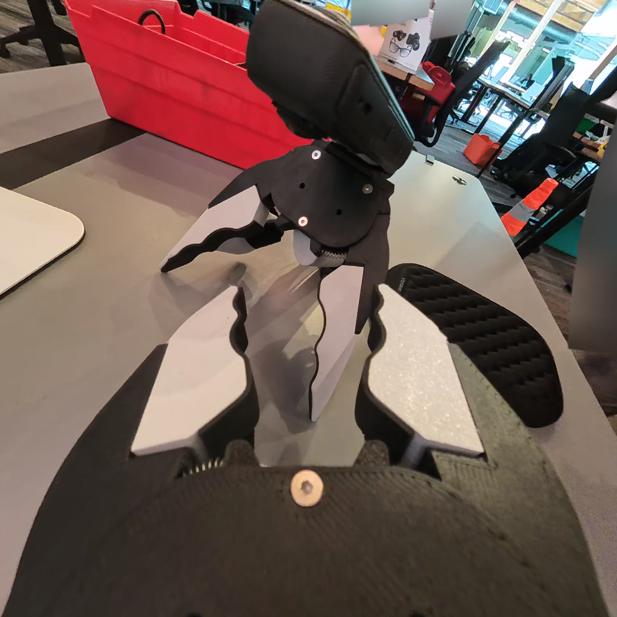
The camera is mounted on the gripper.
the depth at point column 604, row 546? approximately 17.2 cm
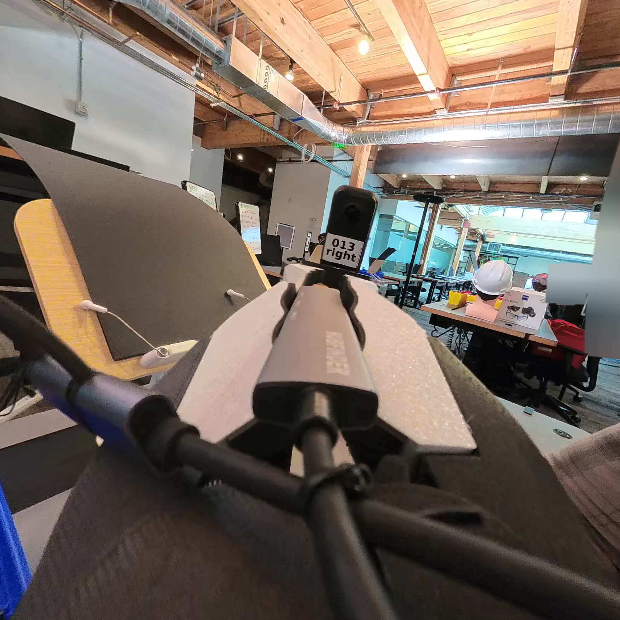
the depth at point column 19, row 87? approximately 303.3 cm
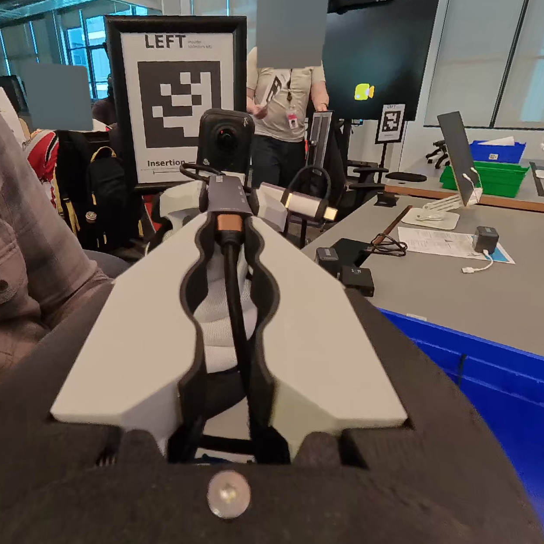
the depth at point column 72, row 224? approximately 155.0 cm
